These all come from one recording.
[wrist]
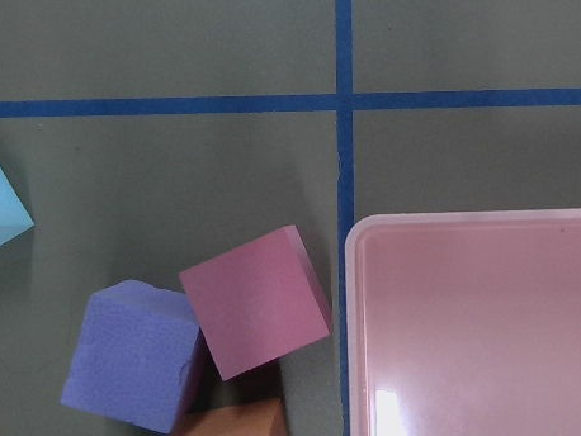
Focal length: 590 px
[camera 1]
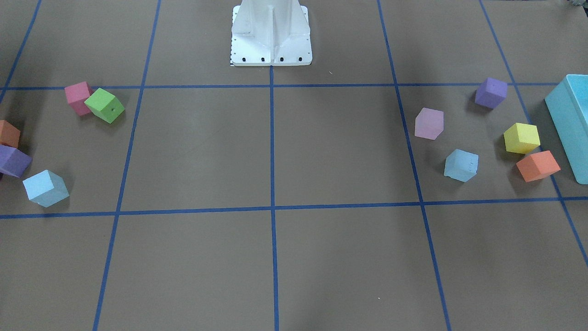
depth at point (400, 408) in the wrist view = 35.0 cm
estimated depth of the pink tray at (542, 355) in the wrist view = 34.2 cm
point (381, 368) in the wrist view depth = 35.1 cm
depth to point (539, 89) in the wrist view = 34.2 cm
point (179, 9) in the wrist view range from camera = 35.9 cm
